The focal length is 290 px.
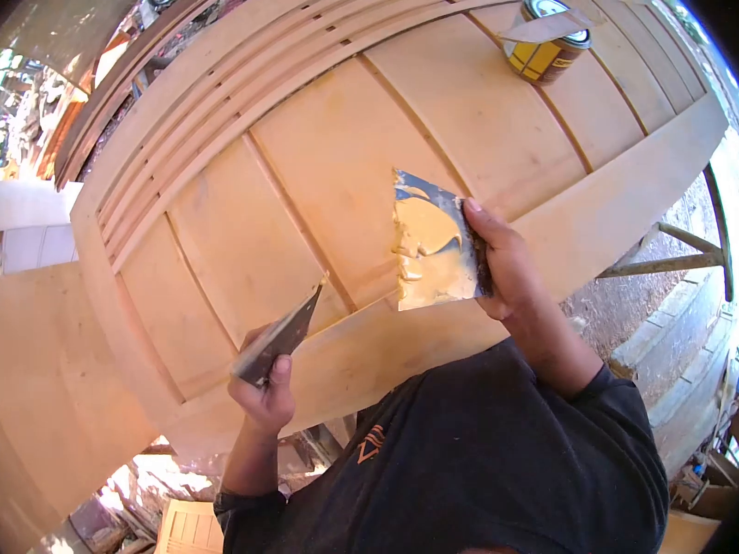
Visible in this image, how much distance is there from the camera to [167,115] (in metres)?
0.380

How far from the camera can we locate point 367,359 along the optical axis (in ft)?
1.263

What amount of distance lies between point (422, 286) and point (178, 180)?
0.458m

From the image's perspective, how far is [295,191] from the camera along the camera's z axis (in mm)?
389

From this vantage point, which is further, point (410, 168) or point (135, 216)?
point (135, 216)

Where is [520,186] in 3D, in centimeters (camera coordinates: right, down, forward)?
(21.1, -12.7, 34.3)

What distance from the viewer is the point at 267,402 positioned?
0.241 metres

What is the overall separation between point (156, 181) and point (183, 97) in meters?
0.172

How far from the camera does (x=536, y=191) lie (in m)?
0.340

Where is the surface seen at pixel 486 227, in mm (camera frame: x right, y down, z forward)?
(102, -43, 231)

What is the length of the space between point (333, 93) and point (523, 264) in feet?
1.152

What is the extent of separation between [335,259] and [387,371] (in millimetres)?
173

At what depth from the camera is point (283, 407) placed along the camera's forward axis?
0.805ft

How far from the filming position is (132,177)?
411mm

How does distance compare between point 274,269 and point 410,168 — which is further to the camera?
point 274,269

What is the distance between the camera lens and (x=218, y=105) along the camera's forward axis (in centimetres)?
37.7

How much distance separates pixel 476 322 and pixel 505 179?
20.0cm

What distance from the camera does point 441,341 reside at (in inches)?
14.33

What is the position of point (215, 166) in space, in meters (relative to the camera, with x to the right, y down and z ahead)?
(-0.248, -0.185, 0.394)

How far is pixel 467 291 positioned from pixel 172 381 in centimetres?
57.2
